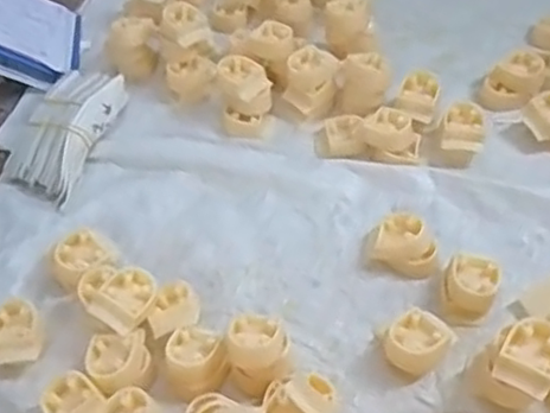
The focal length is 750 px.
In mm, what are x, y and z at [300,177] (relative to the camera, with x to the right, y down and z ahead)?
(29, -33, 853)

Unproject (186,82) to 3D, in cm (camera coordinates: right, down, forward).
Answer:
(-11.2, -15.8, 95.2)

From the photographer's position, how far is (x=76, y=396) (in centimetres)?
65.6

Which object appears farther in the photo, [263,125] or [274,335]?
[263,125]

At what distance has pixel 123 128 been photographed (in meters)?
0.915

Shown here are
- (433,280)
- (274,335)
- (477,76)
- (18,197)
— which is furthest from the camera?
(477,76)

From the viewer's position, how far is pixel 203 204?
2.743ft

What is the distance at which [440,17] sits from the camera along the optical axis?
105.0 centimetres

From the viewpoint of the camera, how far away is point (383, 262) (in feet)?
2.489

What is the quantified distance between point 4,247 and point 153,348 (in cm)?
22.2

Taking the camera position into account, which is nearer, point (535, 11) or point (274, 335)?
point (274, 335)

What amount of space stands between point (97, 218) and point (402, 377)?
37.3 centimetres

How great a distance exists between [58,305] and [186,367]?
177 millimetres

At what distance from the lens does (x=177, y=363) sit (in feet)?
2.187

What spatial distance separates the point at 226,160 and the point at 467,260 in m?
0.308

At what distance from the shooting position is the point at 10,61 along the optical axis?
952 mm

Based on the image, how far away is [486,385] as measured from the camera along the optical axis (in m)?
0.664

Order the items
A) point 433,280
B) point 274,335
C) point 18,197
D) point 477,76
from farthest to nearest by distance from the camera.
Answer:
point 477,76 > point 18,197 > point 433,280 > point 274,335

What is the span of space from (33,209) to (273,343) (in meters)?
0.338

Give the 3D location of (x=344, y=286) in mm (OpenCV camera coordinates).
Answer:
(70, 81, 758)

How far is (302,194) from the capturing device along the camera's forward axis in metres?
0.836

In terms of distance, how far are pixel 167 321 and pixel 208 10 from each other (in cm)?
53.5

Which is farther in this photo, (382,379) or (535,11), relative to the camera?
(535,11)
